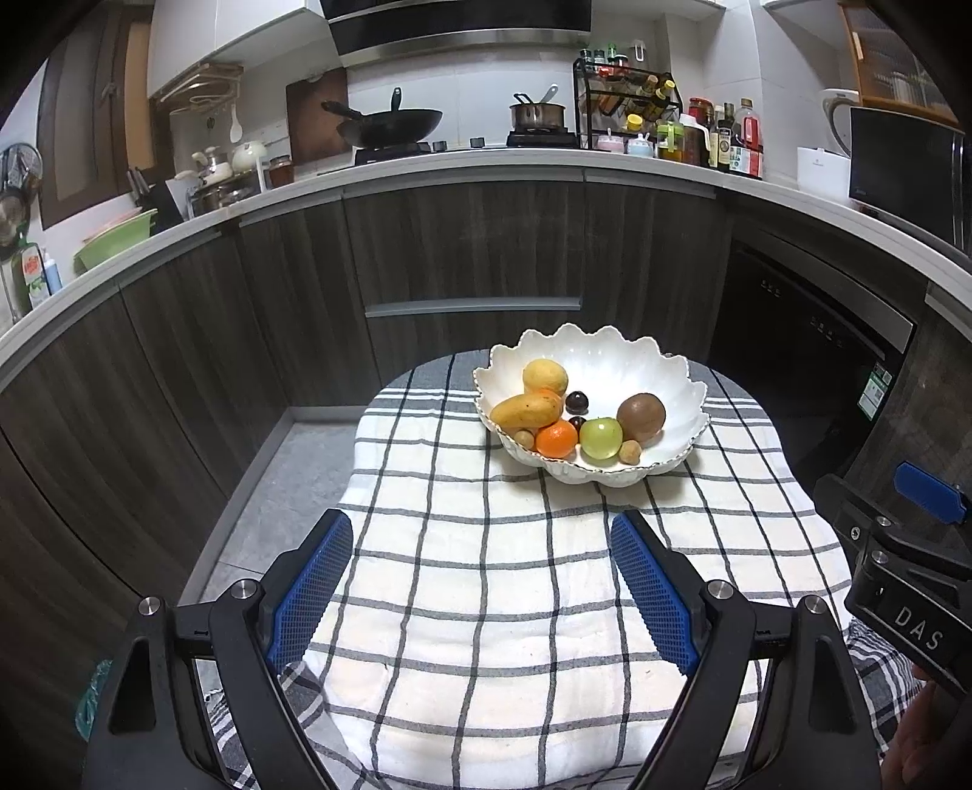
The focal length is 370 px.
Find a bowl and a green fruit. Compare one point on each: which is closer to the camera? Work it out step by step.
Bowl: at (605, 366), depth: about 51.3 cm
Green fruit: at (602, 437), depth: about 37.8 cm
Comparison: 37.8 < 51.3
Answer: green fruit
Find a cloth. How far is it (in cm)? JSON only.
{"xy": [480, 648], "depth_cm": 25.2}
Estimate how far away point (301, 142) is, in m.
1.056
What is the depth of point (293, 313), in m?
0.973
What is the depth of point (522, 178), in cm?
73.3
